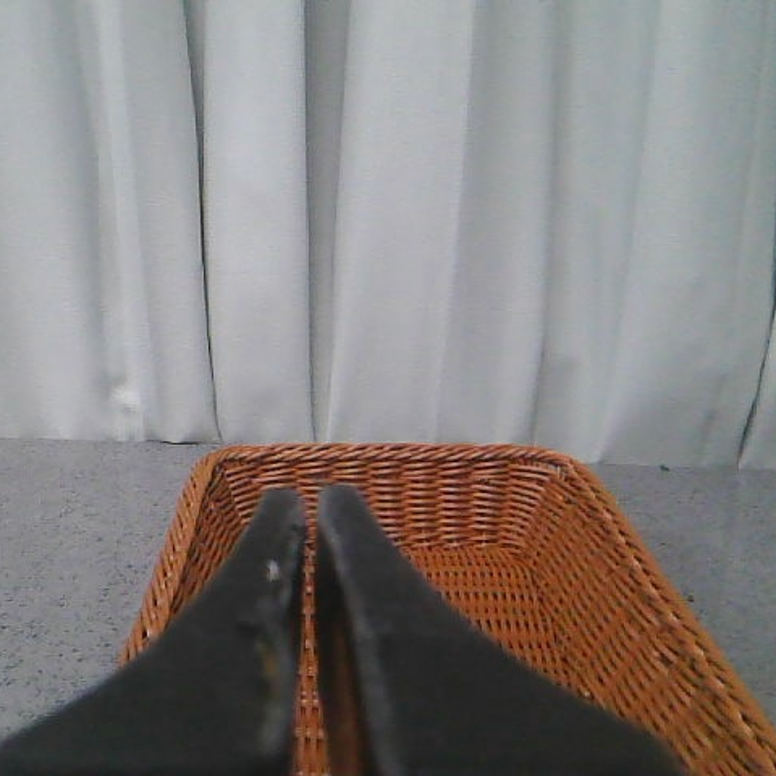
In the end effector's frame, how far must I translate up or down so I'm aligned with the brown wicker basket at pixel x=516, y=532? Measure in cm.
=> down by 21.0
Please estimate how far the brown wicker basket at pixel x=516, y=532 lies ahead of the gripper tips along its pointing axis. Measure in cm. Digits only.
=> 33.5
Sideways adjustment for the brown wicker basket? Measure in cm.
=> right by 13.7
